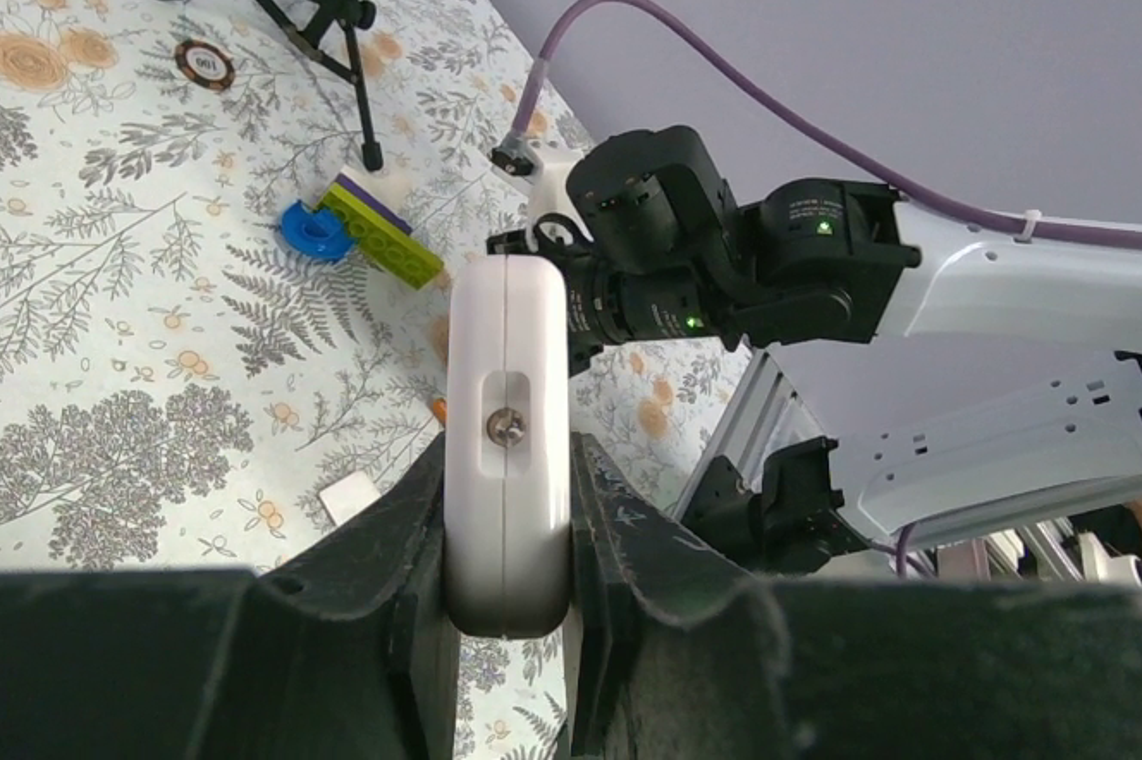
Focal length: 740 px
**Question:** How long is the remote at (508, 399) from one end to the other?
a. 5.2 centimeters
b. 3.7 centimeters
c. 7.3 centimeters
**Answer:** a.

